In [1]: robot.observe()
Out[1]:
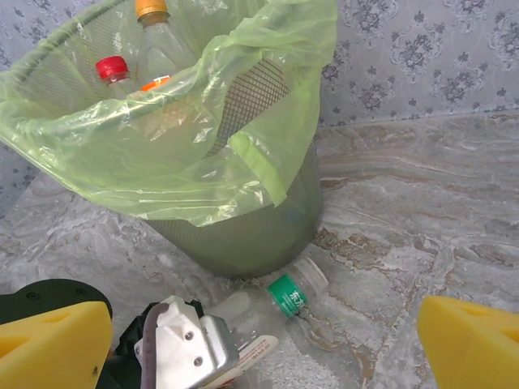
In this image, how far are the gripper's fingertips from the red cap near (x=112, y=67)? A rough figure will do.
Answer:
34 cm
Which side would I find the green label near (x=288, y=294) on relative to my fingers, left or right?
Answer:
right
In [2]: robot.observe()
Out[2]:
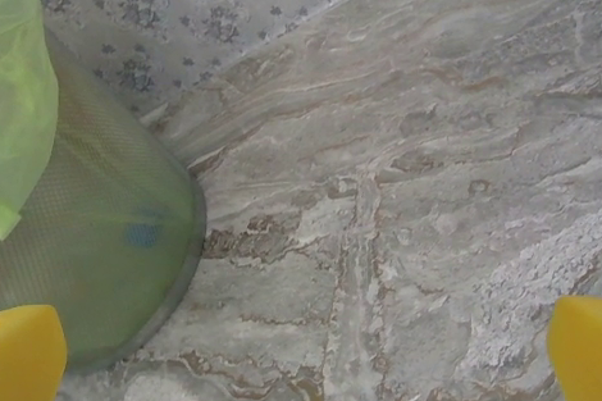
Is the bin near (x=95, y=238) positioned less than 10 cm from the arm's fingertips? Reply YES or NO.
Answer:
NO
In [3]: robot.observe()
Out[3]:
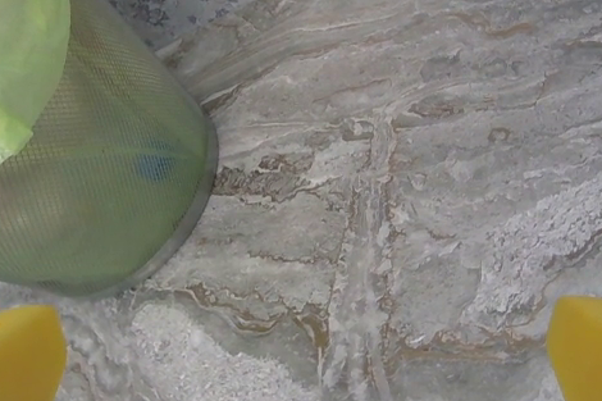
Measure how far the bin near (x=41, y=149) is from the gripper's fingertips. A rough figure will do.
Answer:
25 cm
